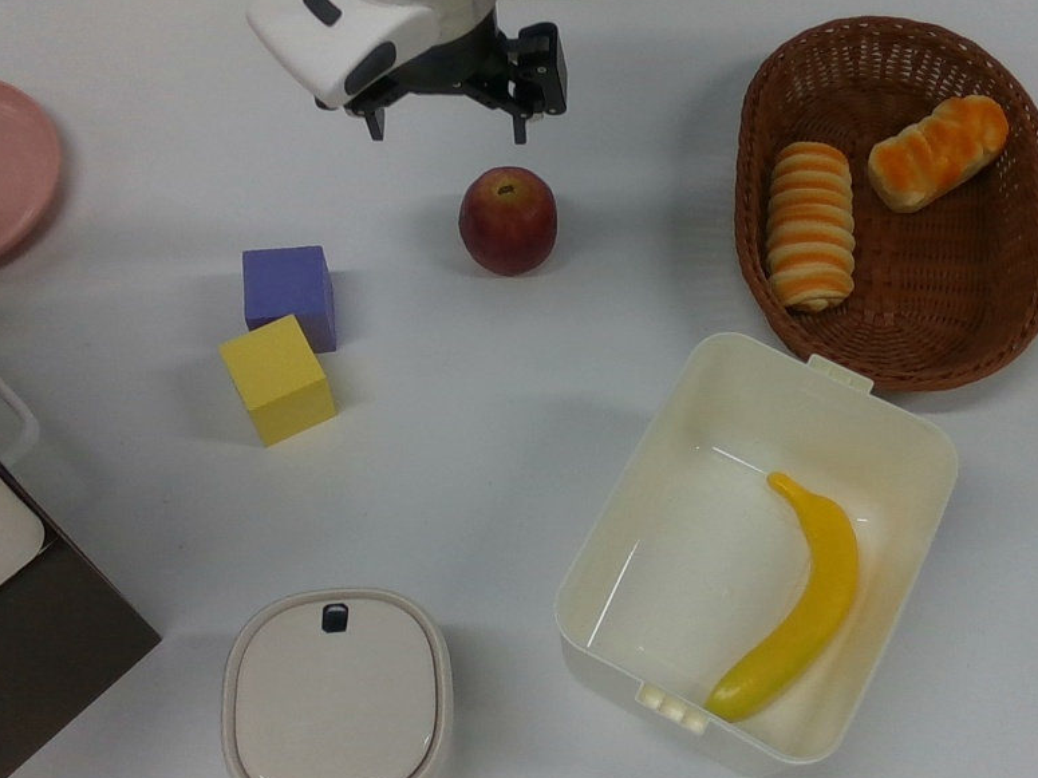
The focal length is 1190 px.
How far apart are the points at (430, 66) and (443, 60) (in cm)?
0.9
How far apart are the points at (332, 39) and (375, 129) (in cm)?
19.0
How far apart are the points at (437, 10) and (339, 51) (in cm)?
5.1
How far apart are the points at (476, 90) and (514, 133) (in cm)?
6.6
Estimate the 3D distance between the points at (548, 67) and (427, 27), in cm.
11.4
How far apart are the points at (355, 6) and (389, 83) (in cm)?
12.9
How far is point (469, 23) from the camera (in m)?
0.60
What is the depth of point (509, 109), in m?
0.72
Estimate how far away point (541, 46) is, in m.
0.68
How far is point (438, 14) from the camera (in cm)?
57.8
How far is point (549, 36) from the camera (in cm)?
67.9
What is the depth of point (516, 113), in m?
0.73
